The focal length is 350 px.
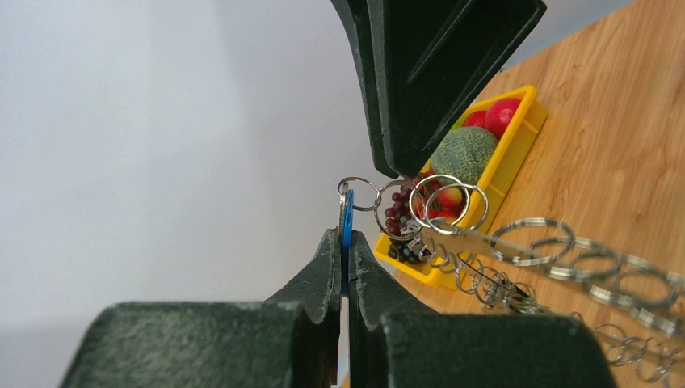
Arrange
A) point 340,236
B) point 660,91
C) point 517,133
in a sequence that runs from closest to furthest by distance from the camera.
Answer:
point 340,236
point 660,91
point 517,133

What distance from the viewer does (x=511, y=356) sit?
0.03m

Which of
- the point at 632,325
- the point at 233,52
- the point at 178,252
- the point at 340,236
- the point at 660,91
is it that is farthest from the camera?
the point at 233,52

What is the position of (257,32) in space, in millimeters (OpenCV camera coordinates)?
(-191, -342, 723)

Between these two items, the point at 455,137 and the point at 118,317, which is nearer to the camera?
the point at 118,317

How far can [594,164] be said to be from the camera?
460mm

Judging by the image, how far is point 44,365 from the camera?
1.883 feet

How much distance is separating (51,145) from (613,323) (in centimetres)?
84.6

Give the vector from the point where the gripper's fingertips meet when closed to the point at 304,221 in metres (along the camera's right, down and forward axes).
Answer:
(-0.090, 0.034, 0.578)

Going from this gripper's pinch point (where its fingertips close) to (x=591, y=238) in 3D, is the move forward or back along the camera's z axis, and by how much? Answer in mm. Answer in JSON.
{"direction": "forward", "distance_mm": 257}

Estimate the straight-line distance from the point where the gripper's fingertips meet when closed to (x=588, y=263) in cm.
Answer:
37.0

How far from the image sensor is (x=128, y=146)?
636 mm

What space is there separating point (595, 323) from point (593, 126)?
0.29 m

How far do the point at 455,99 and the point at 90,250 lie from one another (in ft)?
2.28

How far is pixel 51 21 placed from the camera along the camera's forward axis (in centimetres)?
60.9

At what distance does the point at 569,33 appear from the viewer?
708mm

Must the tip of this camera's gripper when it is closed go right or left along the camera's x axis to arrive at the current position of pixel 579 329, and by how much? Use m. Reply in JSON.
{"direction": "right", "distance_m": 0.024}

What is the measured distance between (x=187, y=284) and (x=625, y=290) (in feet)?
2.15

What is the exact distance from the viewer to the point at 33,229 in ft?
1.91

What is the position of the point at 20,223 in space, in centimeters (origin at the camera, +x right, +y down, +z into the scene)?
(-55.0, 4.4, 57.8)

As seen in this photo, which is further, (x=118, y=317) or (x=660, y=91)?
(x=660, y=91)

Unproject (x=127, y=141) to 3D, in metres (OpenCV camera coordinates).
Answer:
(-0.407, -0.103, 0.636)

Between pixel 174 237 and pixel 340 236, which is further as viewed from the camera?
pixel 174 237

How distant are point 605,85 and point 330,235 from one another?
1.893 feet

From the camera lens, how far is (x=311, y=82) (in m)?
0.75

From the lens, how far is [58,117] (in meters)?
0.60

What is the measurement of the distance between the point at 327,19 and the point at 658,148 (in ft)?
2.13
